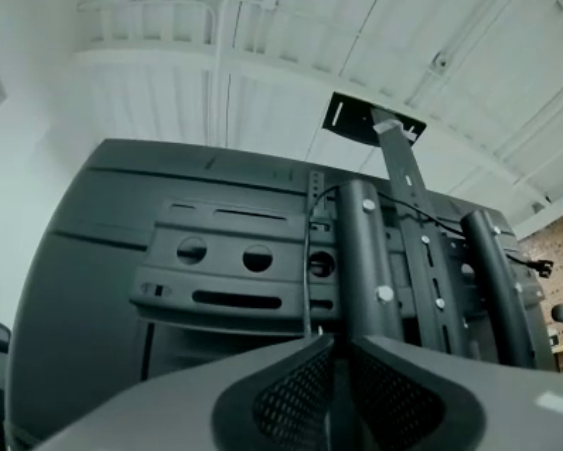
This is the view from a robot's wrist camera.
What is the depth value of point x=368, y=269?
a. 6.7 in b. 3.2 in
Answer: a
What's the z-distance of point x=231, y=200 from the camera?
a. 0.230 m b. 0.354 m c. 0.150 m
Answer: b
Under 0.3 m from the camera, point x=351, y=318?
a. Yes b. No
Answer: a
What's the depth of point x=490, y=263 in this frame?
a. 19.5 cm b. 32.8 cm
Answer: a
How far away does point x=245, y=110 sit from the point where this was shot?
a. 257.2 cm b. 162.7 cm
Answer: b
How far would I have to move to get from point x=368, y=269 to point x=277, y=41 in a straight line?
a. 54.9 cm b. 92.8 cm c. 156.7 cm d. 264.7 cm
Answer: c
